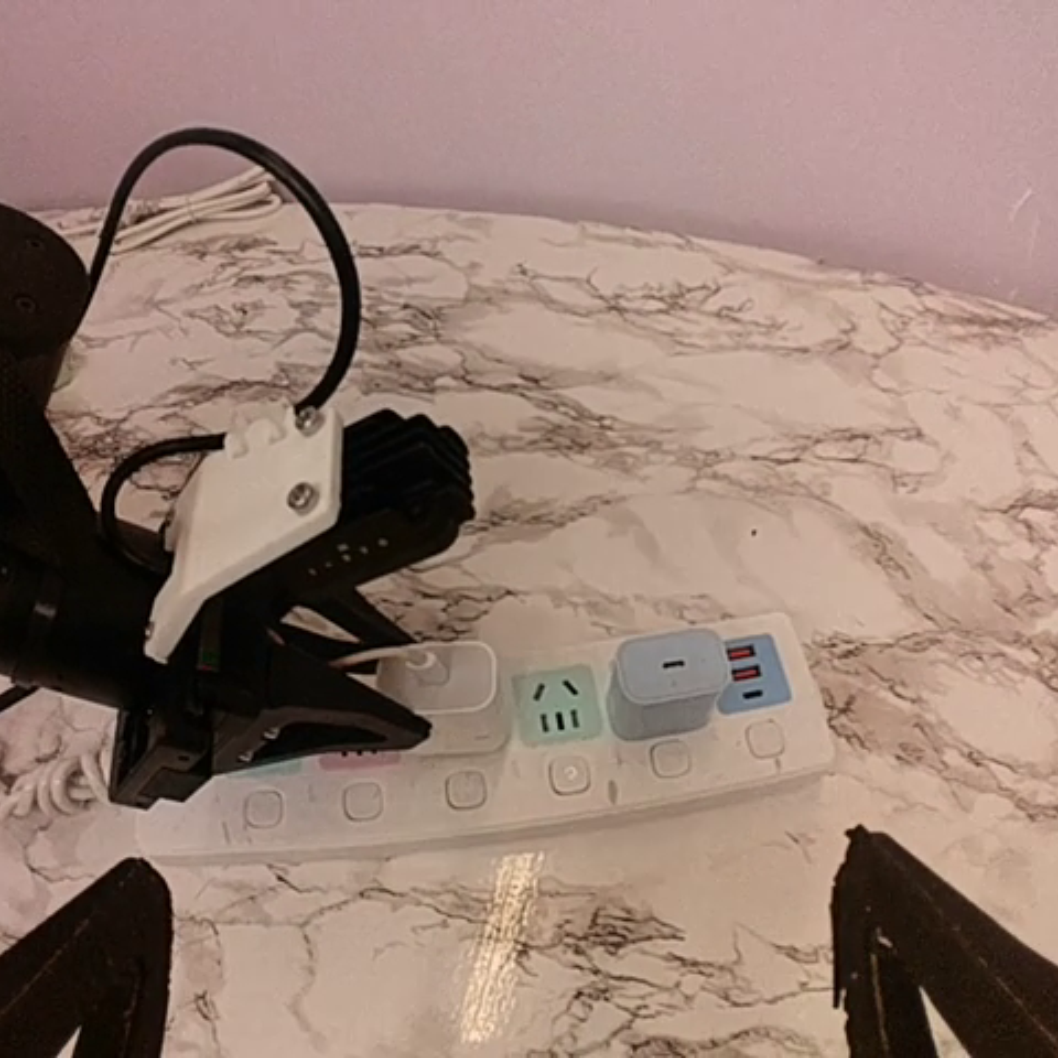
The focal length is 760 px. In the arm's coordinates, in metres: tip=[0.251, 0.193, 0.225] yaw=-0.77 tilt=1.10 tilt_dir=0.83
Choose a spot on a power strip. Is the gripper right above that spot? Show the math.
Power strip: pixel (563, 770)
Going straight down, the gripper lands at: (523, 979)
Gap right in the image ≈ 0.019 m
Gap up in the image ≈ 0.082 m
Image right, in the arm's axes = (cos(yaw), sin(yaw)) = (cos(-0.77), sin(-0.77)) = (0.718, -0.696)
Image up, in the arm's axes = (-sin(yaw), cos(yaw)) = (0.696, 0.718)
Move = gap right × image right + gap up × image up = 0.019 × (0.718, -0.696) + 0.082 × (0.696, 0.718) = (0.071, 0.046) m
New position = tip + move = (0.251, 0.193) + (0.071, 0.046) = (0.322, 0.239) m
Length of the move = √(0.071² + 0.046²) = 0.085 m
Lined up (within 0.02 m)? 0.085 ≥ 0.02, so no
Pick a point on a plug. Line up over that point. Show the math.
Plug: pixel (671, 673)
Going straight down, the gripper lands at: (523, 979)
Gap right in the image ≈ 0.059 m
Gap up in the image ≈ 0.103 m
Image right, in the arm's axes = (cos(yaw), sin(yaw)) = (cos(-0.77), sin(-0.77)) = (0.718, -0.696)
Image up, in the arm's axes = (-sin(yaw), cos(yaw)) = (0.696, 0.718)
Move = gap right × image right + gap up × image up = 0.059 × (0.718, -0.696) + 0.103 × (0.696, 0.718) = (0.114, 0.033) m
New position = tip + move = (0.251, 0.193) + (0.114, 0.033) = (0.365, 0.226) m
Length of the move = √(0.114² + 0.033²) = 0.119 m
Lined up before moving (within 0.02 m)? 0.119 ≥ 0.02, so no
